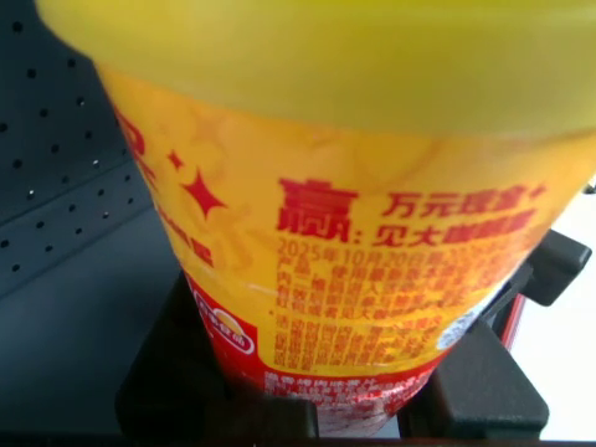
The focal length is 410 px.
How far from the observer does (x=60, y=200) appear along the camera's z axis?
279 millimetres

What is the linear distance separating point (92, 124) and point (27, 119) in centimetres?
4.5

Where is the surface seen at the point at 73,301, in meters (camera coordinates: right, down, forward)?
(-0.164, 0.057, 0.286)

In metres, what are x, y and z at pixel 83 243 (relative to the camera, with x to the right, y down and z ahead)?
(-0.172, 0.017, 0.316)

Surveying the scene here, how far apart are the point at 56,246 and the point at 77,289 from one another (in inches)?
1.44

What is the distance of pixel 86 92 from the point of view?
0.258m

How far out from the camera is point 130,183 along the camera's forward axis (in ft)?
1.085

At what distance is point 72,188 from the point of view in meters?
0.285

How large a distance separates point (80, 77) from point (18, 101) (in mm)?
41

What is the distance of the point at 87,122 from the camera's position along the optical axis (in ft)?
0.883

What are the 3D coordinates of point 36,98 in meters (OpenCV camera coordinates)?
(-0.156, -0.075, 0.232)

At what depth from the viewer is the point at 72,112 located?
25.7 cm

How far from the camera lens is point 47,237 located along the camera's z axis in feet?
0.930

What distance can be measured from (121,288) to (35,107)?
13.8 cm

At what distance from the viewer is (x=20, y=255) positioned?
10.65 inches

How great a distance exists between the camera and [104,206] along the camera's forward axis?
0.318m

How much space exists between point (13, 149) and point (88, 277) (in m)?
0.110

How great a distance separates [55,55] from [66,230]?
12.8 centimetres
